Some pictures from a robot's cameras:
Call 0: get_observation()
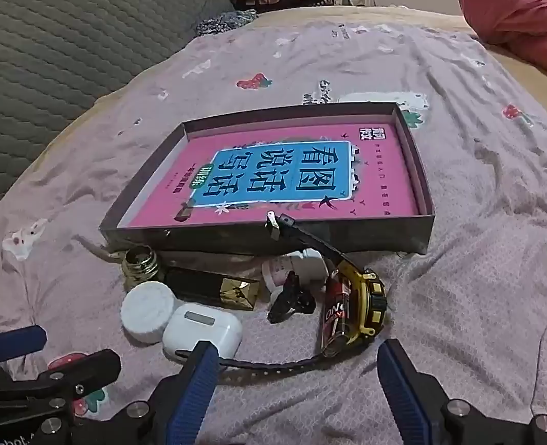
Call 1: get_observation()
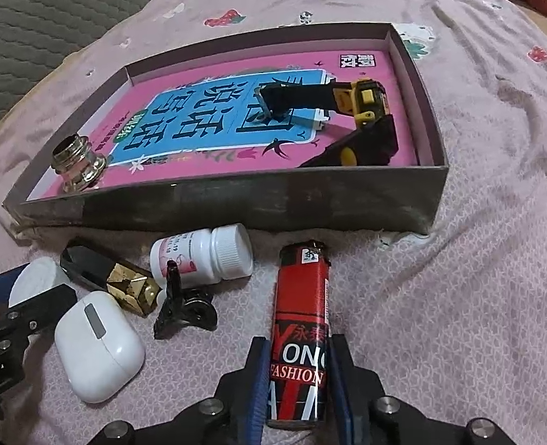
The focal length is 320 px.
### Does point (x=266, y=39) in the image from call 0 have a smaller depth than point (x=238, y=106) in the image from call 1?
No.

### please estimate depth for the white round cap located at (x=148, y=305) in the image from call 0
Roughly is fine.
9 inches.

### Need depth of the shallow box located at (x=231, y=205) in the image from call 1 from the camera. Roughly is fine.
6 inches.

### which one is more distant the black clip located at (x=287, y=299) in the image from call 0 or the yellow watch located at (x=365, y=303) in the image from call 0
The black clip.

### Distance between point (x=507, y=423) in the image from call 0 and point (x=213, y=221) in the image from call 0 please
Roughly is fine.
11 inches.

